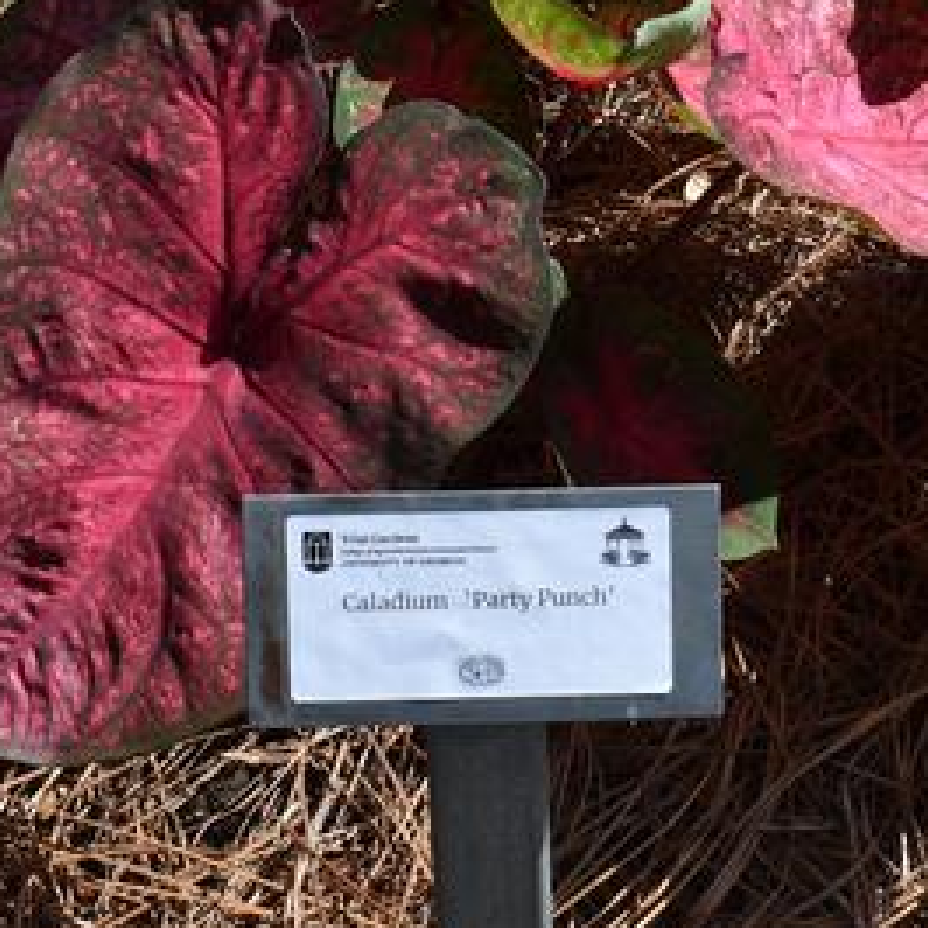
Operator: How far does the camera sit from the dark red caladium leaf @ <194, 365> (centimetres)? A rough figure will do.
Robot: 121
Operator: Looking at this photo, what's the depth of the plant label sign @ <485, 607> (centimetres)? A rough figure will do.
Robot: 114
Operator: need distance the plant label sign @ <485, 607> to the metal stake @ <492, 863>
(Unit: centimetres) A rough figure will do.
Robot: 10
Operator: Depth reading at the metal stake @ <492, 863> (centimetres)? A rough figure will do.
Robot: 119
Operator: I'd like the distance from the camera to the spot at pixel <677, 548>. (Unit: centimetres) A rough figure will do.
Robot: 113
